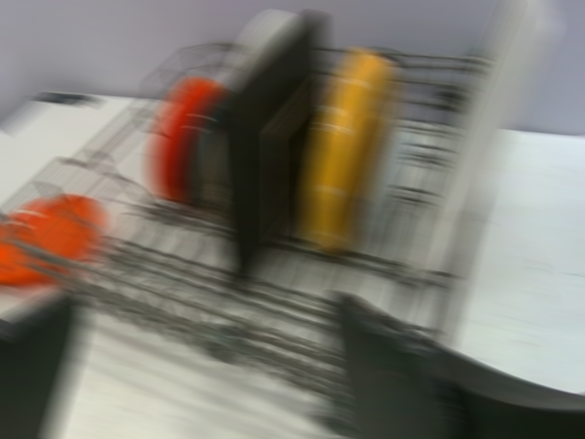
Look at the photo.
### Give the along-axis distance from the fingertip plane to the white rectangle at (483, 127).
187 mm

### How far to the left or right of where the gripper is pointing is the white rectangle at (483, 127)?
right by 185 mm

